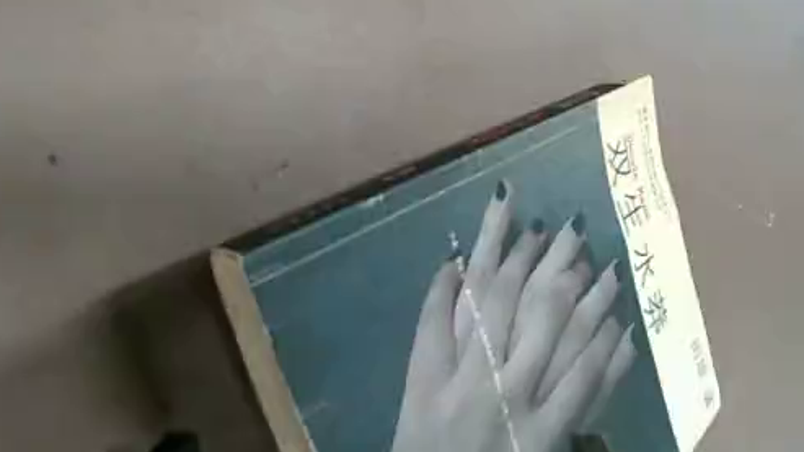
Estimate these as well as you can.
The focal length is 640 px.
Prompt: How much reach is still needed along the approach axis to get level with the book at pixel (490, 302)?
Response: Approximately 4.0 centimeters.

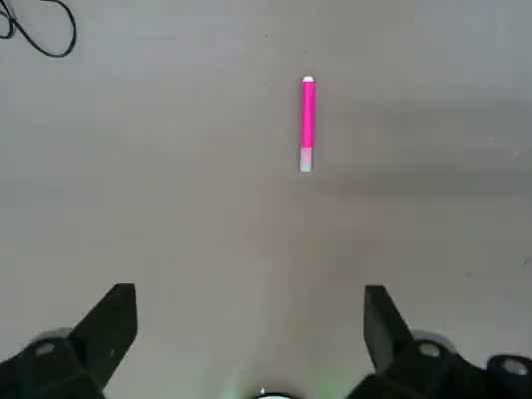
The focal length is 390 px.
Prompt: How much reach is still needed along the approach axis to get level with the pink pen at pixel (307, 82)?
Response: Approximately 39.1 centimeters.

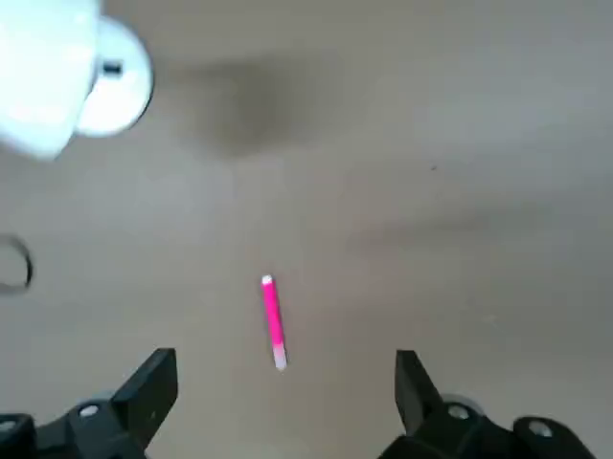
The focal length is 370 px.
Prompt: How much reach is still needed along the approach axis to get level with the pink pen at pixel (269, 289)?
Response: Approximately 34.3 centimeters.

